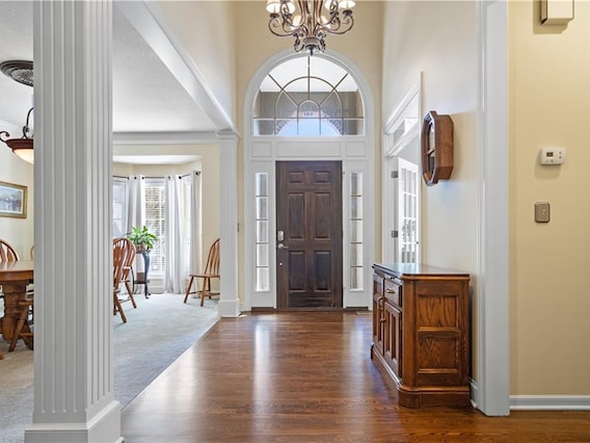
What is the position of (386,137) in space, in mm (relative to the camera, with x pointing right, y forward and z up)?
(1215, 5355, 1103)

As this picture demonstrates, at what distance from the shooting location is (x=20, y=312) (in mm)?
3986

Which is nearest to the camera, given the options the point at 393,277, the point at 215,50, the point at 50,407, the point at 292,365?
the point at 50,407

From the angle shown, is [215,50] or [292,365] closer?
[292,365]

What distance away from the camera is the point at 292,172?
18.6ft

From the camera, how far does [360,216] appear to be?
571 cm

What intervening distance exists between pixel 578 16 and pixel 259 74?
3.97 m

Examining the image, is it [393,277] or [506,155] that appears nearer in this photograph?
[506,155]

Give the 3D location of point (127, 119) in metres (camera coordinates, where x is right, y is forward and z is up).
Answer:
(-2.26, 5.59, 1.38)

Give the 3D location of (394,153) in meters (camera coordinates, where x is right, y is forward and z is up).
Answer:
(1.26, 5.14, 0.86)

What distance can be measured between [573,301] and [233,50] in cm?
478

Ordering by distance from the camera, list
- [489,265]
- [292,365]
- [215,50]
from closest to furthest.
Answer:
[489,265] < [292,365] < [215,50]

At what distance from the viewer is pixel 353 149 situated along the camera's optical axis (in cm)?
566

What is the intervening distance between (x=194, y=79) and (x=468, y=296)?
278 centimetres

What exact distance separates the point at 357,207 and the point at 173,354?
314 cm

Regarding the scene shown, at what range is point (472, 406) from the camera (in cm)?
240

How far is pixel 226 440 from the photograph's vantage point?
6.82 ft

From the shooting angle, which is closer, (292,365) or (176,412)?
(176,412)

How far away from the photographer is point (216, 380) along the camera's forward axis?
2949mm

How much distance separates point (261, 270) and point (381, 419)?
358 cm

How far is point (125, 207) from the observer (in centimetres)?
784

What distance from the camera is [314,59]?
18.8 feet

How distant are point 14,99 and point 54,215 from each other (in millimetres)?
4147
